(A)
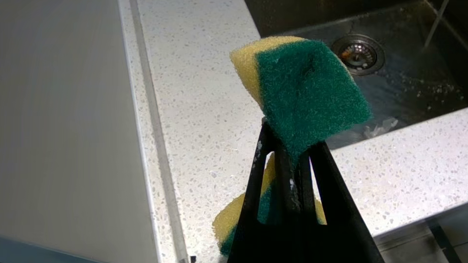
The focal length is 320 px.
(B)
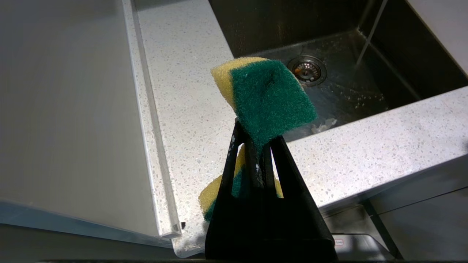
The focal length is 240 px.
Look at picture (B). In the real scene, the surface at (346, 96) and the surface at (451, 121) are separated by 31.0 centimeters, point to point.
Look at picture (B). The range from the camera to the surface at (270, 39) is 70.0 centimeters.
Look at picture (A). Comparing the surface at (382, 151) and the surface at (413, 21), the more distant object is the surface at (413, 21).
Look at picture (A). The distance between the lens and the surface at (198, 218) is 34.2 centimeters.
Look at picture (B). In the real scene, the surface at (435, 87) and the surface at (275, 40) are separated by 41.1 centimeters, point to point.
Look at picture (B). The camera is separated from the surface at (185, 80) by 42.5 centimeters.
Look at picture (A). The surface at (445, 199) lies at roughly 31.2 centimeters from the camera.
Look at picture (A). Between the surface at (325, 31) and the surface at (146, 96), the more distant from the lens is the surface at (325, 31).
